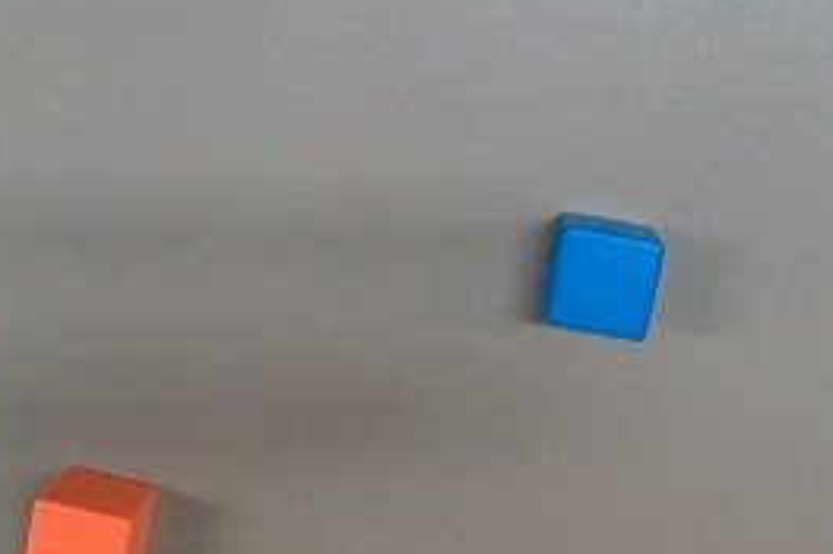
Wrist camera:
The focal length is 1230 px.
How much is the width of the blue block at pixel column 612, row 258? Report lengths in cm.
4.8
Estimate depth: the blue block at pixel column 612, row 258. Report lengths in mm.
587
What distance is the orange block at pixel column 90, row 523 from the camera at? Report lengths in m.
0.614
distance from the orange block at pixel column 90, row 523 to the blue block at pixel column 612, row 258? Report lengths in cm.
29.3
